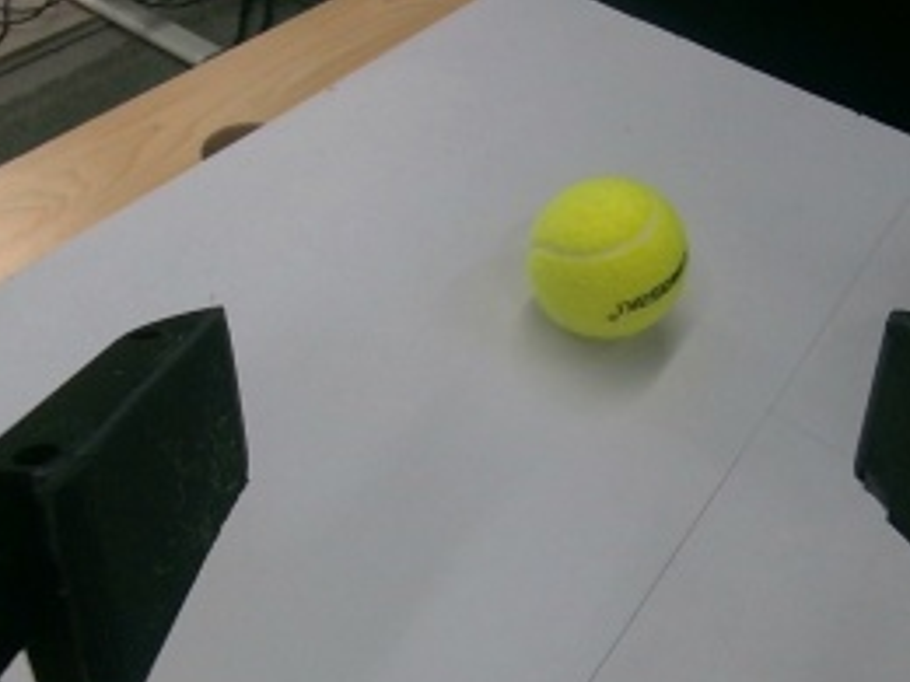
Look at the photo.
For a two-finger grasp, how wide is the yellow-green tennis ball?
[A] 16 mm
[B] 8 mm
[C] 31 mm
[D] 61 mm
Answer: D
